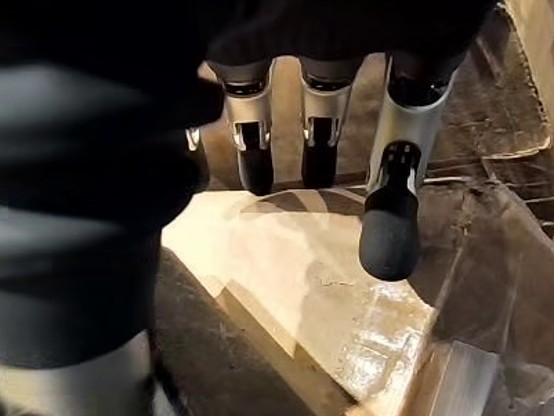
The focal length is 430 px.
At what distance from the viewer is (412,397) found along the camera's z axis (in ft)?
0.435

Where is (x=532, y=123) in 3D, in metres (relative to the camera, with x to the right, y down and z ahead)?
(0.123, -0.040, 0.213)

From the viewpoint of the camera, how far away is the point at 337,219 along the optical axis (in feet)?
0.568

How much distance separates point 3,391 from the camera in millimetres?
72

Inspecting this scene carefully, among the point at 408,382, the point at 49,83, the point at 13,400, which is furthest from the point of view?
the point at 408,382

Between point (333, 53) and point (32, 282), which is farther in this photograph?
point (333, 53)

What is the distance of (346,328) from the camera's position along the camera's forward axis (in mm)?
155

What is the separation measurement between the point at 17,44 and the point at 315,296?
0.133 meters

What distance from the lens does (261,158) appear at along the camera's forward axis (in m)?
0.161

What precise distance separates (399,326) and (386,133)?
0.065m

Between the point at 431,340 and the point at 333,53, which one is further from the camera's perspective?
the point at 431,340

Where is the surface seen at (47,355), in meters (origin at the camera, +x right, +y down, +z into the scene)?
(-0.036, 0.023, 0.068)

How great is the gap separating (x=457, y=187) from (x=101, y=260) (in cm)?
14.8

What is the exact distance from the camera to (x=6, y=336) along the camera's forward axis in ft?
0.212

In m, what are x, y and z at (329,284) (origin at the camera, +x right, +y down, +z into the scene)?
(0.020, 0.029, 0.165)

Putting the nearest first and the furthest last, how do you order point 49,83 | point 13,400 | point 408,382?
point 49,83 → point 13,400 → point 408,382

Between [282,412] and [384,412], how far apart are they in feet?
0.183

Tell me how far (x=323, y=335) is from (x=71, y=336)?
0.106m

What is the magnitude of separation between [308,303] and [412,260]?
0.056 m

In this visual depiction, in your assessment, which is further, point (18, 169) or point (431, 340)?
point (431, 340)

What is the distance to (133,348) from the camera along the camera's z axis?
0.076 m

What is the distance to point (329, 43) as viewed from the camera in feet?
0.285

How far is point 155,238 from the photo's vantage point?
0.223ft
